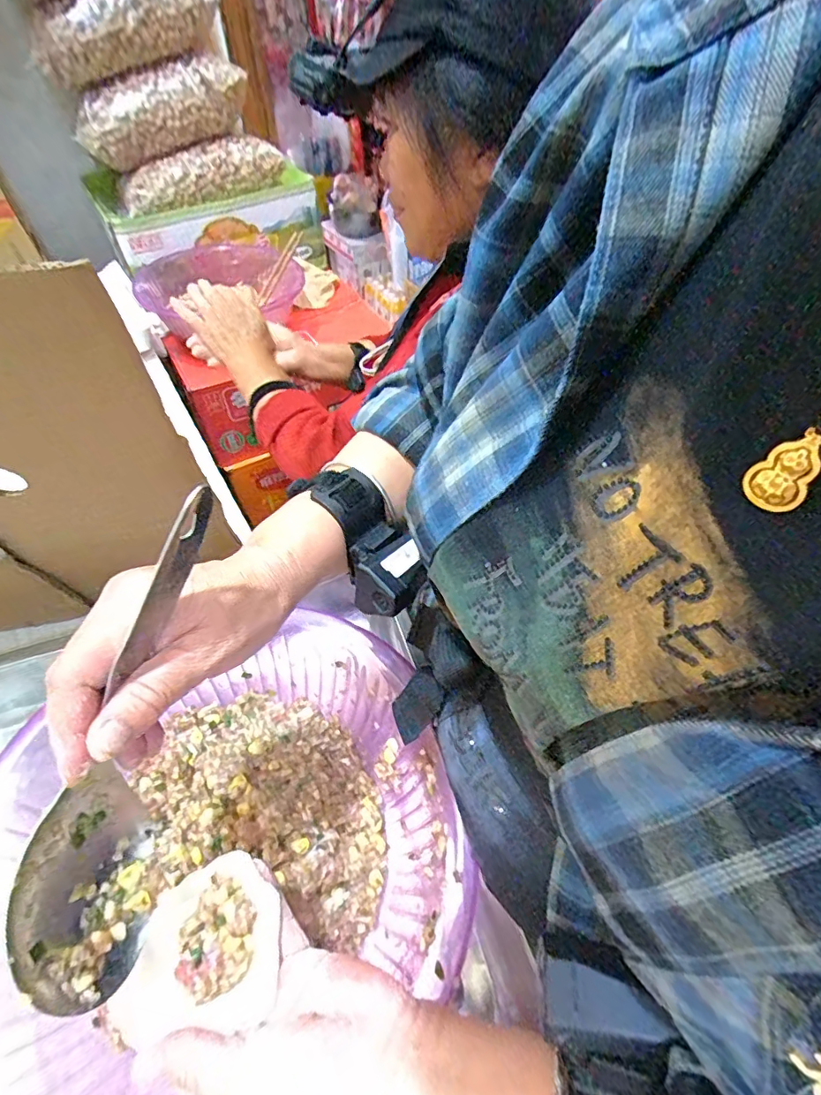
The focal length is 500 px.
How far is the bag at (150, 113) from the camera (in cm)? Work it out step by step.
Edges: (76, 140), (246, 75)
Actual size ≈ 35.1 cm
Apparent size = √((246 − 76)² + (140 − 75)²) = 182 px
Distance = focal length × actual size ÷ apparent size = 500 × 35.1 ÷ 182 = 96.4 cm
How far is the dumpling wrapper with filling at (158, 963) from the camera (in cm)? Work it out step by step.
Edges: (242, 852), (140, 1052)
Actual size ≈ 11.8 cm
Apparent size = √((242 − 140)² + (1052 − 852)²) = 225 px
Distance = focal length × actual size ÷ apparent size = 500 × 11.8 ÷ 225 = 26.2 cm
